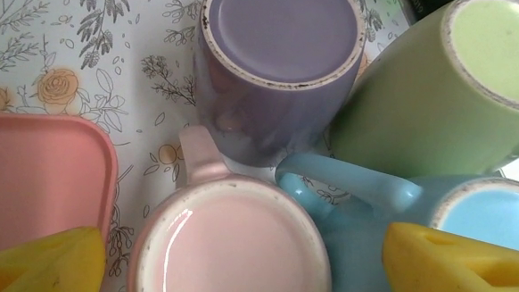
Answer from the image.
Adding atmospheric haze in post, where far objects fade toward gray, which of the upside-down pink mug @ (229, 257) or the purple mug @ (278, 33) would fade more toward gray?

The purple mug.

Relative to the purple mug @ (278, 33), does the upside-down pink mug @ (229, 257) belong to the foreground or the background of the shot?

The foreground.

